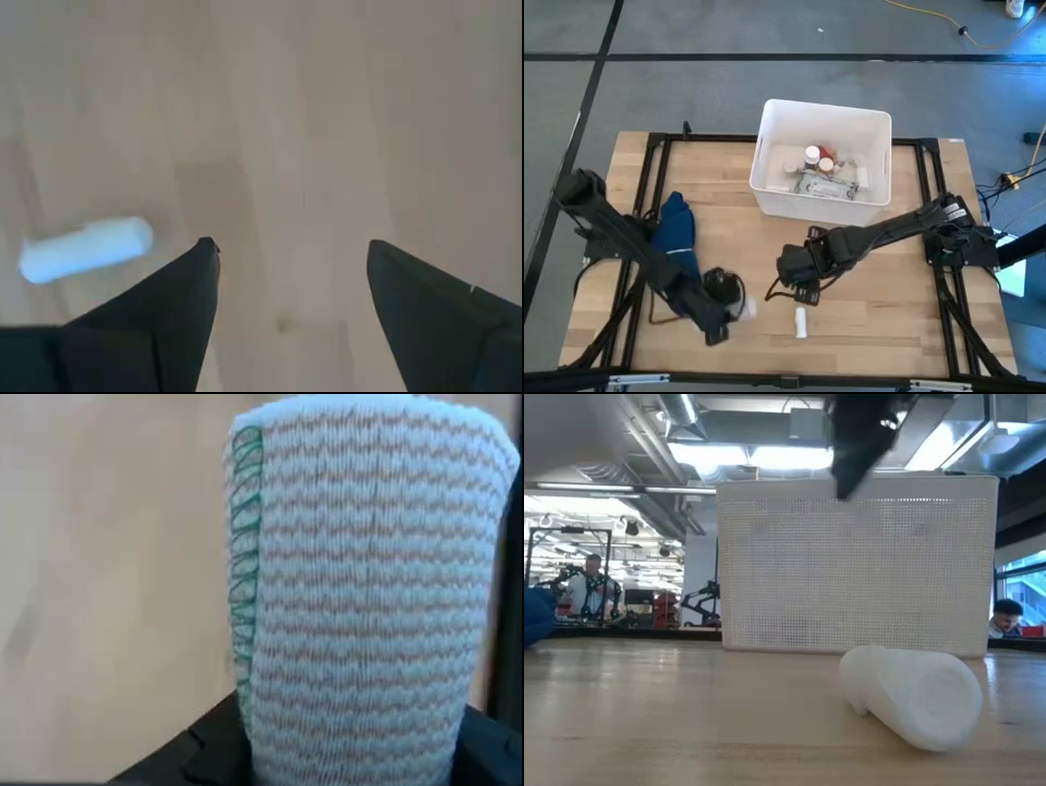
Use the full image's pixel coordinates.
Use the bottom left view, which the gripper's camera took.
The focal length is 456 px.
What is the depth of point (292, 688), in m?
0.066
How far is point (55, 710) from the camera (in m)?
0.185
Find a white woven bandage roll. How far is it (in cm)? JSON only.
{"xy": [364, 598], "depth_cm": 6.2}
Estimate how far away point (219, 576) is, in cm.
21.3
